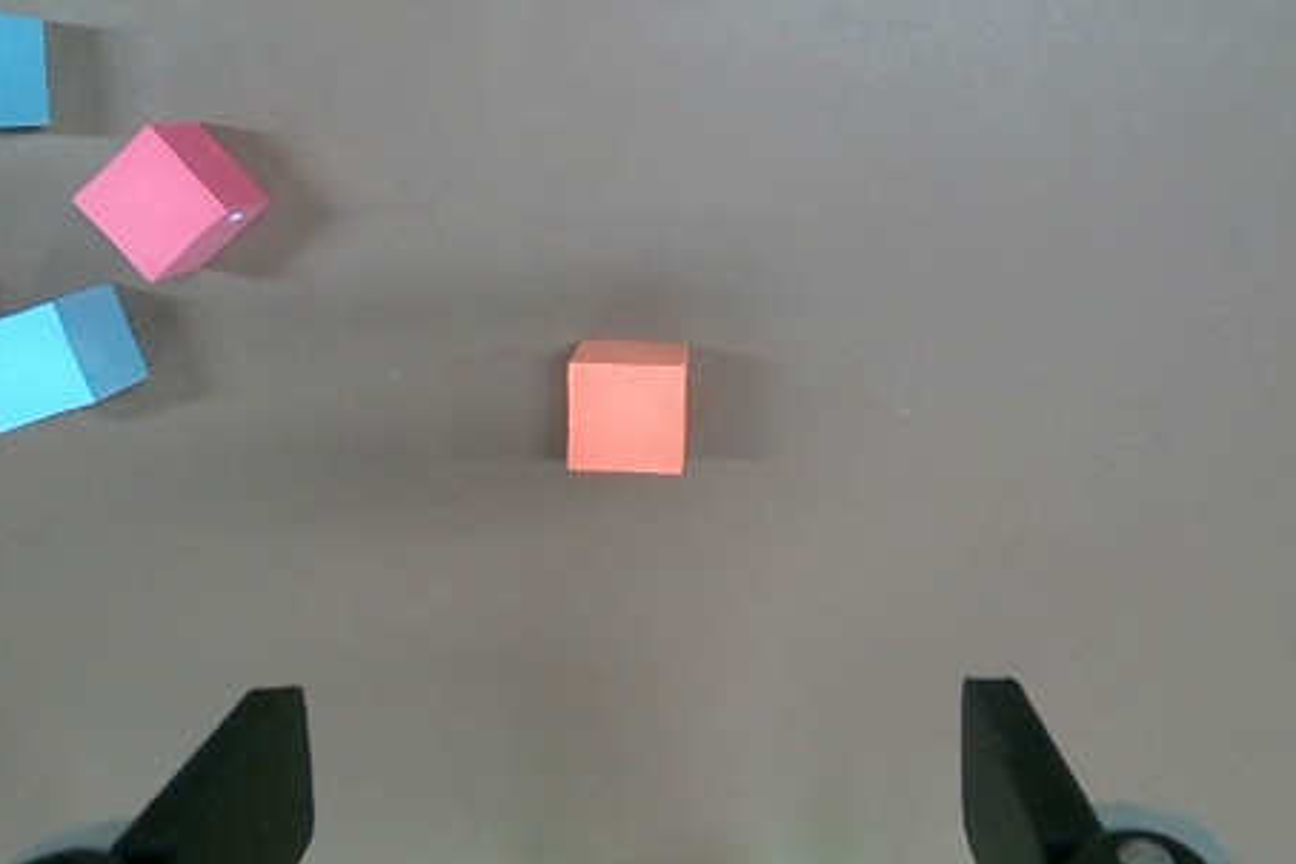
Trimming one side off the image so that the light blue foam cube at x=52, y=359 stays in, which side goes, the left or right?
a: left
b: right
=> b: right
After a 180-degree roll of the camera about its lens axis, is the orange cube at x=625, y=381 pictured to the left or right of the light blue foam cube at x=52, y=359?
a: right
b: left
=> b: left
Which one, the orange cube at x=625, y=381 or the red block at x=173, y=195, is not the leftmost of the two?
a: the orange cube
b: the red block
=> a: the orange cube
